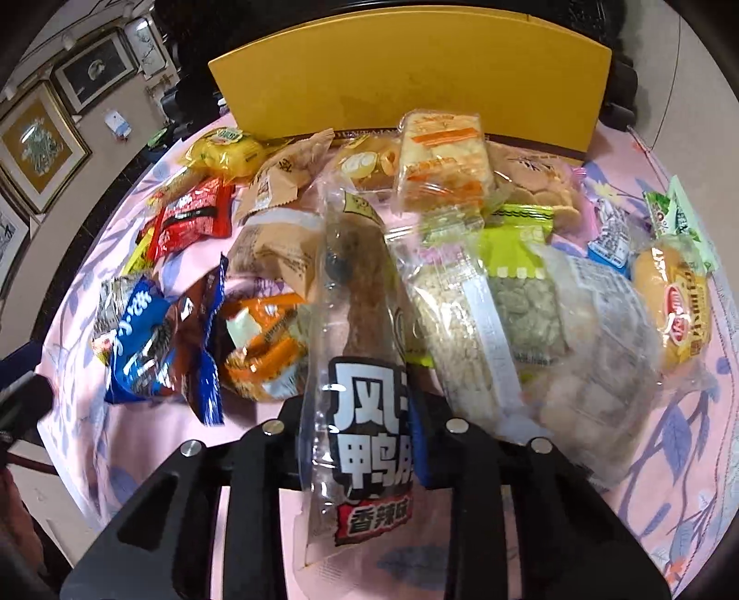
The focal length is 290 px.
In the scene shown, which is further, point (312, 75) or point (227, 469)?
point (312, 75)

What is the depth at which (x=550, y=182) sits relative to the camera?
5.47 inches

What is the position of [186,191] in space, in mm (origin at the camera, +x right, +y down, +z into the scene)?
(-186, -114, 231)

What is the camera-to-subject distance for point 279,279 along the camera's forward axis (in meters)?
0.141

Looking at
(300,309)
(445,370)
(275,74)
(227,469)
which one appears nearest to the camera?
(227,469)

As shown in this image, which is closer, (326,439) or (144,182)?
(326,439)

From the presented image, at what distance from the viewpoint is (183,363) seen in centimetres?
11.0

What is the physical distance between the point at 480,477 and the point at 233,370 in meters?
0.103

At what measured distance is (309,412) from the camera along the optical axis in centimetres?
7.7

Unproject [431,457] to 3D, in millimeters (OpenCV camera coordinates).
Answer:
(18, 43, 71)

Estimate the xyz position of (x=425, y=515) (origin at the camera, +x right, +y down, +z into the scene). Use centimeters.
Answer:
(2.4, 9.0, 9.5)

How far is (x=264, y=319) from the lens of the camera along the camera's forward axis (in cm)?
11.9

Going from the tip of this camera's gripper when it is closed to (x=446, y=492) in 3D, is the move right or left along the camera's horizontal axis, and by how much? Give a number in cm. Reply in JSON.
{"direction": "right", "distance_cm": 3.2}

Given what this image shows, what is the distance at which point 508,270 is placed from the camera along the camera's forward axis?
128mm

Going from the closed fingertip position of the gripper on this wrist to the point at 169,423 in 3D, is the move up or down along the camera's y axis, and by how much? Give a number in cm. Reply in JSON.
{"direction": "down", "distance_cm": 4.0}

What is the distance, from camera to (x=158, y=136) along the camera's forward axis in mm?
1581

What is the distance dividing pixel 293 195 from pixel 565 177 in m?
0.185

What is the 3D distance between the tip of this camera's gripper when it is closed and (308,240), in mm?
76

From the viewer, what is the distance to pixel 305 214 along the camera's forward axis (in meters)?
0.150

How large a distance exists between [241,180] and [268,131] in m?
0.056

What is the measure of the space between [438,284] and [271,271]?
0.084m

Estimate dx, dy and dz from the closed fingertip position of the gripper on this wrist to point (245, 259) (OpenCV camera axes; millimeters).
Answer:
(-69, -61, 17)

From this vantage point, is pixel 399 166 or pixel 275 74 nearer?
pixel 399 166

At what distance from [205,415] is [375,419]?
8.0cm

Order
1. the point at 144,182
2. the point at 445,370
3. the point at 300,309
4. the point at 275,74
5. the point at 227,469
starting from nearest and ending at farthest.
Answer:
1. the point at 227,469
2. the point at 445,370
3. the point at 300,309
4. the point at 275,74
5. the point at 144,182

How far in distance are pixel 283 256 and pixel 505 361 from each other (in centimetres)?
11.1

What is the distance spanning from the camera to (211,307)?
12.8cm
